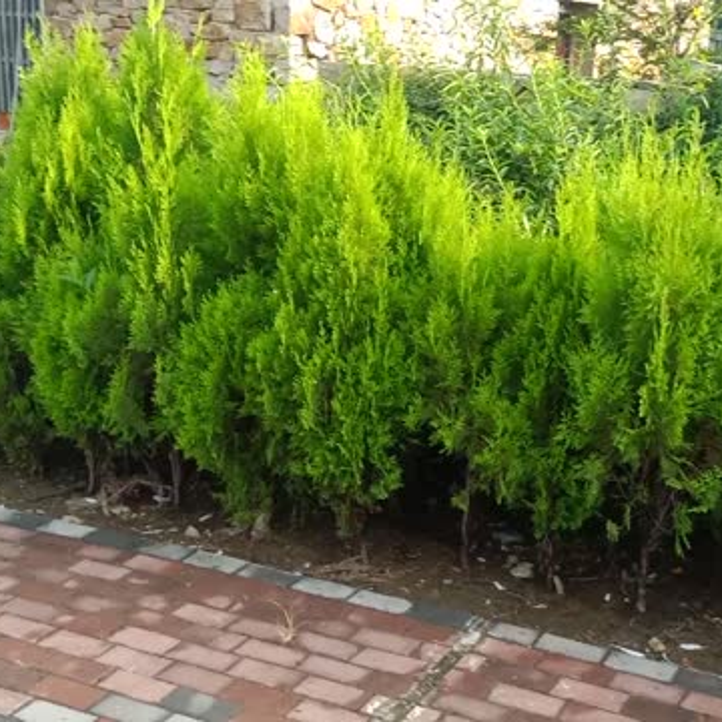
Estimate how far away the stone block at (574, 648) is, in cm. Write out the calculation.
Edge pixels: (537, 639), (604, 656)
Physical size ≈ 20.3 cm
Apparent size = sqrt((604 - 537)^2 + (656 - 639)^2) = 69 px
Focal length ≈ 1170 px
Depth = focal length * physical size / apparent size = 1170 * 20.3 / 69 = 344.2 cm
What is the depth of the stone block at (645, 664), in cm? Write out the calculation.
Edge pixels: (606, 658), (675, 675)
Physical size ≈ 20.2 cm
Apparent size = sqrt((675 - 606)^2 + (675 - 658)^2) = 71 px
Depth = focal length * physical size / apparent size = 1170 * 20.2 / 71 = 332.9 cm
